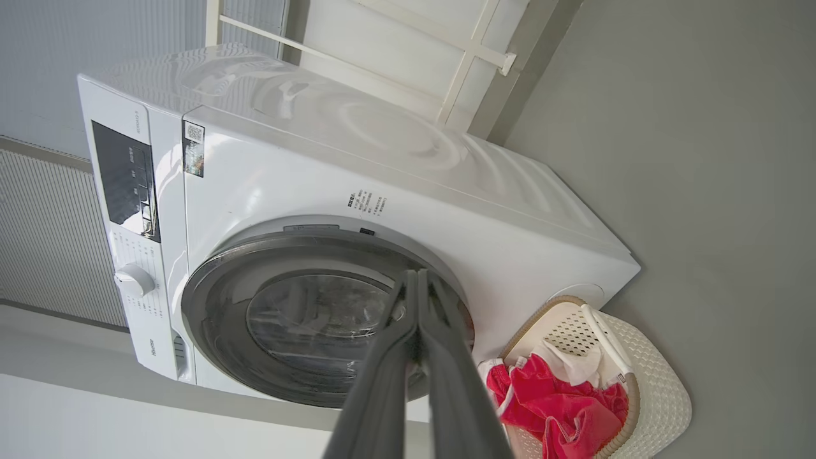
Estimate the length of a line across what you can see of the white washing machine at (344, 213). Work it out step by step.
True span ≈ 85.1 cm
Edge pixels: (113, 257), (553, 174)
Span in the image = √((553 - 113)² + (257 - 174)²) = 448 px
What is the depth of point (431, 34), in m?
1.007
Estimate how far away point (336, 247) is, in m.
0.388
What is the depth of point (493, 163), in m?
0.634
